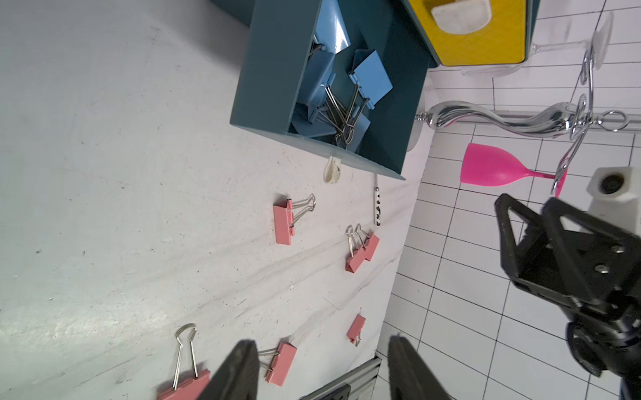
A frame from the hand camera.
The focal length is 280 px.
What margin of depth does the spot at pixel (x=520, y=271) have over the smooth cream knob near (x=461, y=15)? 5cm behind.
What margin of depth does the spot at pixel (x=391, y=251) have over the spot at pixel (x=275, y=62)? 58cm behind.
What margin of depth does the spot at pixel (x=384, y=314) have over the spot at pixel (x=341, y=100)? 51cm behind.
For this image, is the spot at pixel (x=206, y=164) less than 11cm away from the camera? no
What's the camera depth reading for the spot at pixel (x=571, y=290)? Roughly 21cm.
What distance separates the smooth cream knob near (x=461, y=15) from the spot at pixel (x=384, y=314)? I get 74cm.
